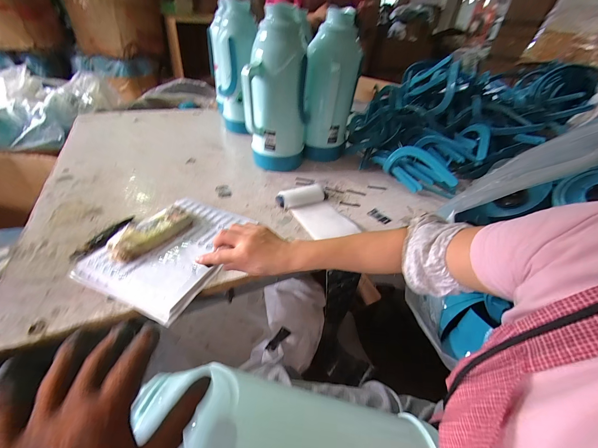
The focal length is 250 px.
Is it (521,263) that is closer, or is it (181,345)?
(521,263)

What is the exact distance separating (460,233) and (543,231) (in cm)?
10.8

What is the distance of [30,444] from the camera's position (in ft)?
0.481

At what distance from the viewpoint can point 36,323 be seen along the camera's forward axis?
34.7cm

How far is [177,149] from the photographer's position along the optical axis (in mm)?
850

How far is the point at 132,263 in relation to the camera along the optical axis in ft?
1.391

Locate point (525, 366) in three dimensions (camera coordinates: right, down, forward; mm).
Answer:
(163, 103, 182)

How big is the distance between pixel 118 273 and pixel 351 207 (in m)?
0.503

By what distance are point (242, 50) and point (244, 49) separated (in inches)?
0.56

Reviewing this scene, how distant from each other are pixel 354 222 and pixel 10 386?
0.542m

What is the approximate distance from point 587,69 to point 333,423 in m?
1.391

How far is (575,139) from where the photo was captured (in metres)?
0.555

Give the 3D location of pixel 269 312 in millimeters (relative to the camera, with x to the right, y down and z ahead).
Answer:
(-65, 197, 558)

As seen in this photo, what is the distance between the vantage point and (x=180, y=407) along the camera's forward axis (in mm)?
182

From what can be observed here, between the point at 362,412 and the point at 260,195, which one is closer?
the point at 362,412

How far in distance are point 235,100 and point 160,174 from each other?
400 mm

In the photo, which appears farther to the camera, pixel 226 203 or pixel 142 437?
pixel 226 203

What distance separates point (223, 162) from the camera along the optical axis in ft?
2.557

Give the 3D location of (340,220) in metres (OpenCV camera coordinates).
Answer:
(0.096, -0.007, 0.582)

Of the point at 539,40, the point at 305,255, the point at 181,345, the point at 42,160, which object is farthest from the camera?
the point at 539,40

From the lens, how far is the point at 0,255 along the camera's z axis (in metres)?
0.461

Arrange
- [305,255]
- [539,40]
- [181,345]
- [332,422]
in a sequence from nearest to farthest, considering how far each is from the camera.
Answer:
[332,422], [305,255], [181,345], [539,40]

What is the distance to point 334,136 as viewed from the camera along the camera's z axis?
787 mm
